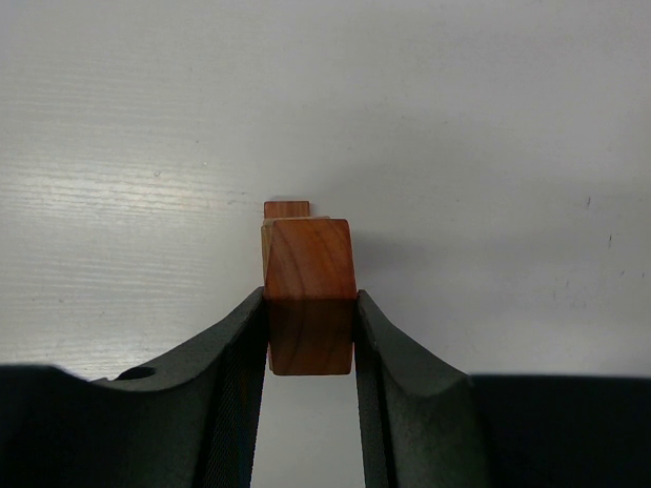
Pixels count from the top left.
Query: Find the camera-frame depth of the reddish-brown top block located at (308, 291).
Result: 0.141 m
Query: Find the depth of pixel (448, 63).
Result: 0.300 m
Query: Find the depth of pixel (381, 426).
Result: 0.070 m
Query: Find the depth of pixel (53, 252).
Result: 0.264 m
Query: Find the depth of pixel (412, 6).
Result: 0.295 m
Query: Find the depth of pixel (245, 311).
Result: 0.117 m
